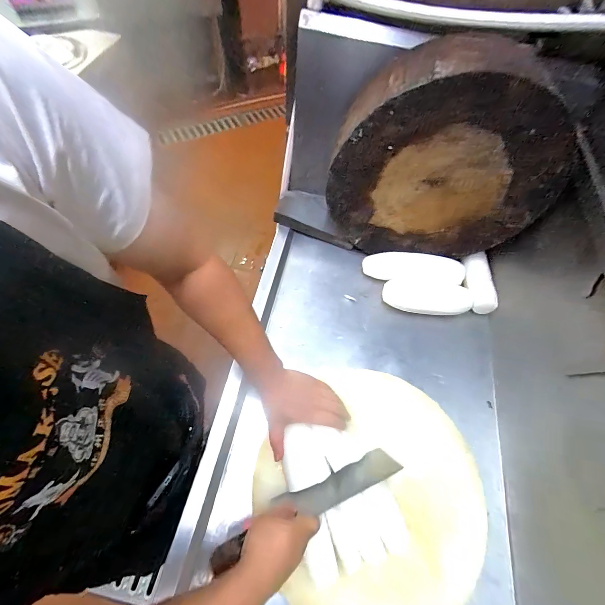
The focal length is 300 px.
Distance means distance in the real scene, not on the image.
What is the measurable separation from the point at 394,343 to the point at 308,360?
198 mm

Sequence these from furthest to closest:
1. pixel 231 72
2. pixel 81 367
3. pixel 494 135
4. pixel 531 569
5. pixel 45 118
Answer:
pixel 231 72, pixel 531 569, pixel 494 135, pixel 81 367, pixel 45 118

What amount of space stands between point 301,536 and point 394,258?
0.562 metres

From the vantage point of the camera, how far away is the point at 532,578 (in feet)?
2.066

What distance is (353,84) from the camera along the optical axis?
0.600 meters

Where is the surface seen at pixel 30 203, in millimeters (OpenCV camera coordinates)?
(-168, -61, 183)

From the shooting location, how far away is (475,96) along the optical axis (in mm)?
433

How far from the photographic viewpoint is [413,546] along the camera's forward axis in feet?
1.466

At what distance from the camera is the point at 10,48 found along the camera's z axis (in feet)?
0.566

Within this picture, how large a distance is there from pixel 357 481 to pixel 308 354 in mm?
254

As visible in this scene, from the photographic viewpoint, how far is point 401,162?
1.787 feet

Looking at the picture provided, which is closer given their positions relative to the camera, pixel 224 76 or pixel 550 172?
pixel 550 172

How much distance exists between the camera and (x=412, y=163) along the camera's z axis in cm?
54.4

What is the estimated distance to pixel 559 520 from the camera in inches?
25.80

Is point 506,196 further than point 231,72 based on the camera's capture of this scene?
No

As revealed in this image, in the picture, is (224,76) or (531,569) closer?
(531,569)

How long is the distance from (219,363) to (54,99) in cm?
53.9

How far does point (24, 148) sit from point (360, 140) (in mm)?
463

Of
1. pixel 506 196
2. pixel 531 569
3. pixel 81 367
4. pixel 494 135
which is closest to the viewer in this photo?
pixel 81 367

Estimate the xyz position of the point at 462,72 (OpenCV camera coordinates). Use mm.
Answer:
(224, -322, 415)

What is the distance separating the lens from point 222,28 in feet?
5.992

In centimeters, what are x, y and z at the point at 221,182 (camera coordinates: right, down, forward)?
(-57.7, -85.7, 211.7)

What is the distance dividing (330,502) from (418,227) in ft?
1.835
